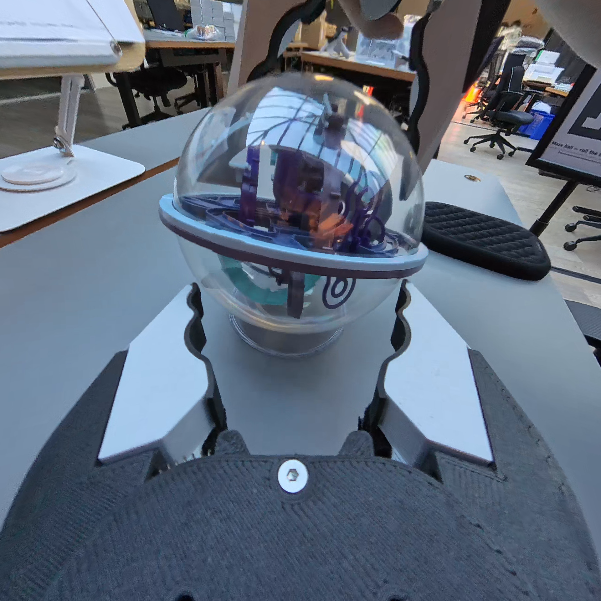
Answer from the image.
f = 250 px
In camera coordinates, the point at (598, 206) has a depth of 8 feet.
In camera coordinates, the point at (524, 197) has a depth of 8 feet.
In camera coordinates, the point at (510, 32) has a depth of 16 feet.
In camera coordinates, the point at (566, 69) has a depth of 13 feet.
